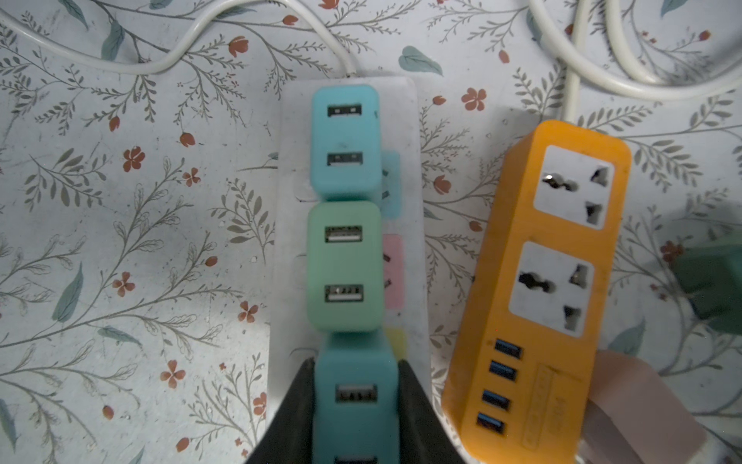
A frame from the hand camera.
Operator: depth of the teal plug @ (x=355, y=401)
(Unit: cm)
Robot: 7.8cm.
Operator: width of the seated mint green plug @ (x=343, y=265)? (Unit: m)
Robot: The seated mint green plug @ (x=343, y=265): about 0.025m.
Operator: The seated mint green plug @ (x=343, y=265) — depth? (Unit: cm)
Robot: It's about 8.6cm away.
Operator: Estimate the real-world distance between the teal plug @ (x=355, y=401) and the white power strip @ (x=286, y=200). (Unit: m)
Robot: Estimated: 0.094m.
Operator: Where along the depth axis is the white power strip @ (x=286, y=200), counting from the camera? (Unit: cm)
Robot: 13.8cm from the camera.
